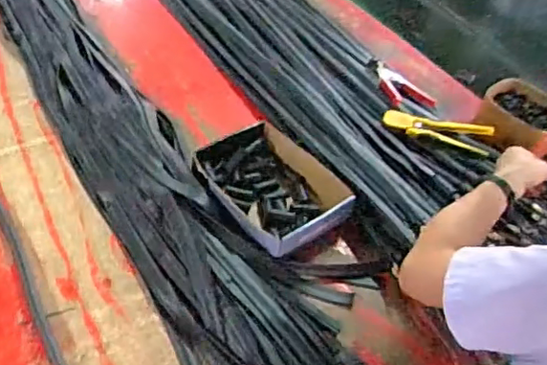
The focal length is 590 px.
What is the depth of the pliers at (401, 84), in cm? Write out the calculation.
Edges: (370, 61), (433, 108)
Physical size across the view ≈ 17.5 cm
Size in pixels = √((433 − 370)² + (108 − 61)²) = 79 px
Distance = focal length × physical size ÷ size in pixels = 590 × 17.5 ÷ 79 = 130.7 cm
